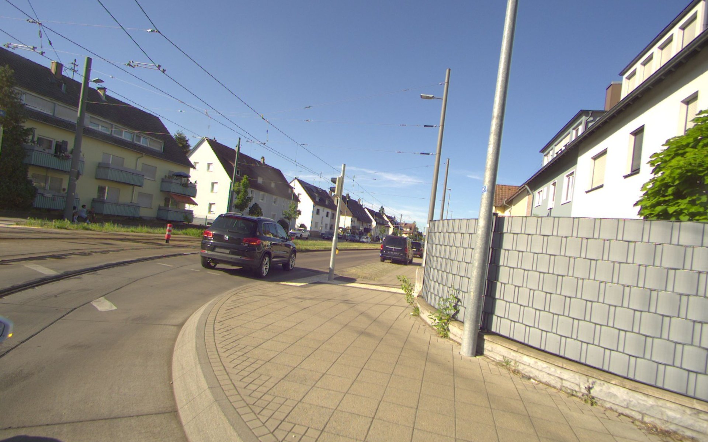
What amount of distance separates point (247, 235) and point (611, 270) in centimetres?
802

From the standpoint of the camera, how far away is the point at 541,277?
4.05 meters

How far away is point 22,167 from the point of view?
21595 millimetres

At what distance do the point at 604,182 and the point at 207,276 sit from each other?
14.5 m

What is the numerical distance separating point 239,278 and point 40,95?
27863 mm

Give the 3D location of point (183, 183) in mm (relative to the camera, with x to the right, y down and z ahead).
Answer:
(-19359, -5146, 40986)

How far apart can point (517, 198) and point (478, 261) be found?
32260 millimetres

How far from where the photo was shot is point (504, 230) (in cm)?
455

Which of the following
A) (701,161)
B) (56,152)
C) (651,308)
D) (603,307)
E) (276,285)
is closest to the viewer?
(651,308)

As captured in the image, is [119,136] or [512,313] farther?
[119,136]

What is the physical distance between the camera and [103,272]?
776 centimetres

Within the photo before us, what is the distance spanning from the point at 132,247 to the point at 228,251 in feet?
19.1

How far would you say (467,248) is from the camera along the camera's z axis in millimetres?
5161

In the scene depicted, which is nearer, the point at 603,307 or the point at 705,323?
the point at 705,323

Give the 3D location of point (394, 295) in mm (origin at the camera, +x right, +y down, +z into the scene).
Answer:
(1074, 1708, 9984)

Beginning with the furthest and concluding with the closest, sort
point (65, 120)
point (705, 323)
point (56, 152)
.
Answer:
point (56, 152)
point (65, 120)
point (705, 323)

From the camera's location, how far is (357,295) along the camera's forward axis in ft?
29.5

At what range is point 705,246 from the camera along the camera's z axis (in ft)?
9.90

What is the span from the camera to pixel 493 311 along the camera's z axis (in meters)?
4.52

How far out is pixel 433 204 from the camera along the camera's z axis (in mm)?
17935

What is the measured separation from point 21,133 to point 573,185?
1208 inches

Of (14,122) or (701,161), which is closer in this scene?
(701,161)

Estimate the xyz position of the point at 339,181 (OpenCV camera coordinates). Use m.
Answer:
(-0.50, -1.45, 11.15)
